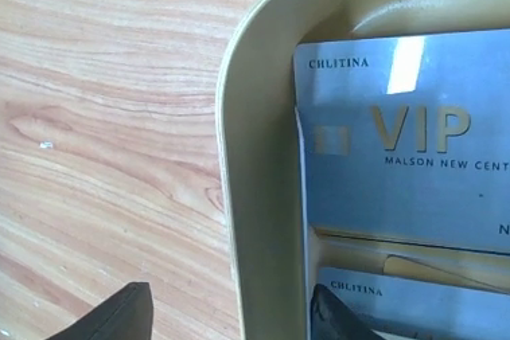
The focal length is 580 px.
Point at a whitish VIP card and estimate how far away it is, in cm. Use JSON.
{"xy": [474, 126], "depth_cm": 13.9}
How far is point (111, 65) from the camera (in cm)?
23.1
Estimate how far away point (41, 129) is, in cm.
27.3
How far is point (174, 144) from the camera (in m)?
0.225
